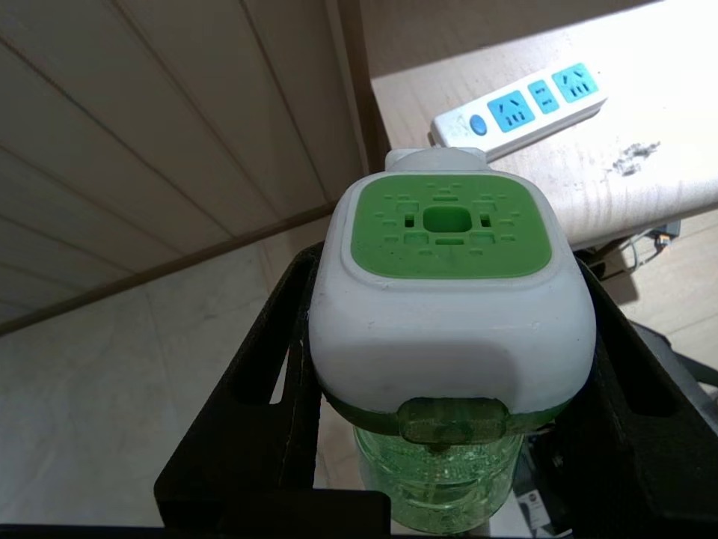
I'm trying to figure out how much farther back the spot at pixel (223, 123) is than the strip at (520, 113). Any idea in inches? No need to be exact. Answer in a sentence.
The depth gap between the strip at (520, 113) and the farther spot at pixel (223, 123) is 13 in.
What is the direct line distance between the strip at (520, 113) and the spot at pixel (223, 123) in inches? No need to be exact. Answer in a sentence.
The Euclidean distance from the strip at (520, 113) to the spot at pixel (223, 123) measures 19 in.
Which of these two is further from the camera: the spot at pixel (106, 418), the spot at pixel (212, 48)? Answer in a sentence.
Depth comparison of the spot at pixel (106, 418) and the spot at pixel (212, 48): the farther is the spot at pixel (106, 418).
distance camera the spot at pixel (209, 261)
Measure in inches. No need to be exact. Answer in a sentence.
In this image, the depth of the spot at pixel (209, 261) is roughly 50 in.
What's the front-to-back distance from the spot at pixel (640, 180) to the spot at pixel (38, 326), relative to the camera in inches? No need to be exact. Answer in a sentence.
The spot at pixel (38, 326) is farther from the camera than the spot at pixel (640, 180) by 34 in.
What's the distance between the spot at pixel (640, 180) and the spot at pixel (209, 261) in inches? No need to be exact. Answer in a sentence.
Measured in 3D, the distance from the spot at pixel (640, 180) to the spot at pixel (209, 261) is 41 in.
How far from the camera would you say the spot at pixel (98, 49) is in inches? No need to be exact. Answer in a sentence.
Measured from the camera, the spot at pixel (98, 49) is 23 in away.
